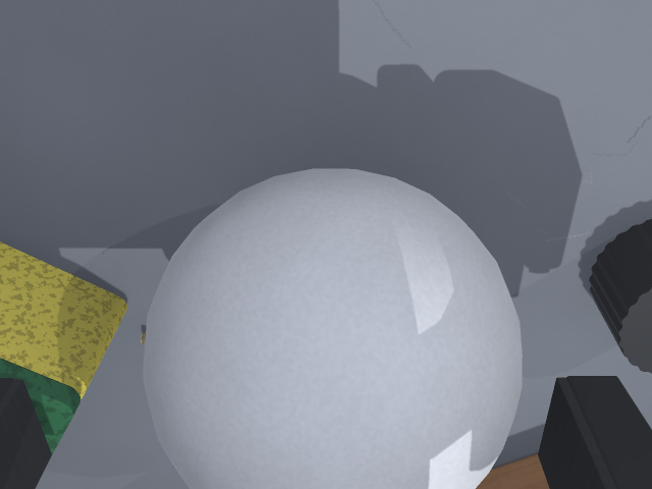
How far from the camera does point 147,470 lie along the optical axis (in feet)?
0.607

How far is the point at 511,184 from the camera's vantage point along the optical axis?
0.127 meters

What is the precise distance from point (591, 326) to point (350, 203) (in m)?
0.089

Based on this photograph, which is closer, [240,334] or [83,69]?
[240,334]

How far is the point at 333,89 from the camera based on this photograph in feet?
0.386

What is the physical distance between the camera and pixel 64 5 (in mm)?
111

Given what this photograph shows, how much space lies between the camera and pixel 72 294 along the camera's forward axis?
138 mm

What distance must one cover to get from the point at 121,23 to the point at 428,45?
58mm

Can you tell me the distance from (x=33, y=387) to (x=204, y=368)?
54mm

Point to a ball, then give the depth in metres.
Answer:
(332, 341), 0.077 metres

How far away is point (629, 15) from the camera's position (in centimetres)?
10.8

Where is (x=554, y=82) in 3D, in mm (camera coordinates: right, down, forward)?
(44, -31, 115)

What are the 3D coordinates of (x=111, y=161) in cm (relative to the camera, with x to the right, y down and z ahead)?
(-4.6, -1.8, 12.8)

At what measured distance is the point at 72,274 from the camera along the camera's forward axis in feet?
0.475

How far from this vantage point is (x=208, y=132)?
12.4 centimetres

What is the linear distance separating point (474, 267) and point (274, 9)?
60 mm

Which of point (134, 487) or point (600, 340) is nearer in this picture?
point (600, 340)

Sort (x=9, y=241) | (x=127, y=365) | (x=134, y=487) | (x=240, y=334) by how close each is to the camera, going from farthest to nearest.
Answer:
(x=134, y=487), (x=127, y=365), (x=9, y=241), (x=240, y=334)
